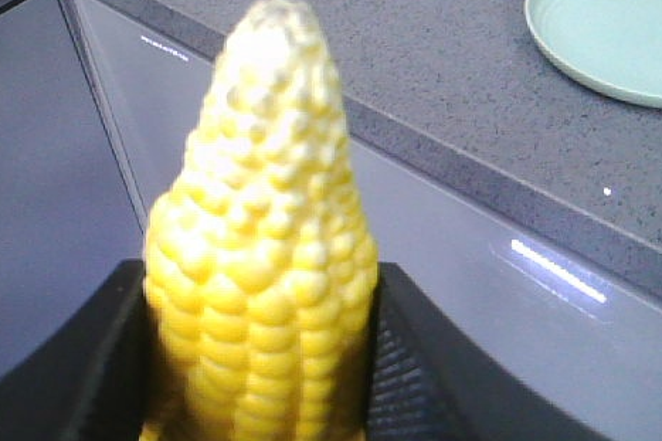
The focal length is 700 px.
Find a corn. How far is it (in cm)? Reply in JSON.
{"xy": [260, 248], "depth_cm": 9.8}
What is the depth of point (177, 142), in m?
0.89
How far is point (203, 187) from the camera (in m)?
0.10
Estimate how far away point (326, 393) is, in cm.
10.5
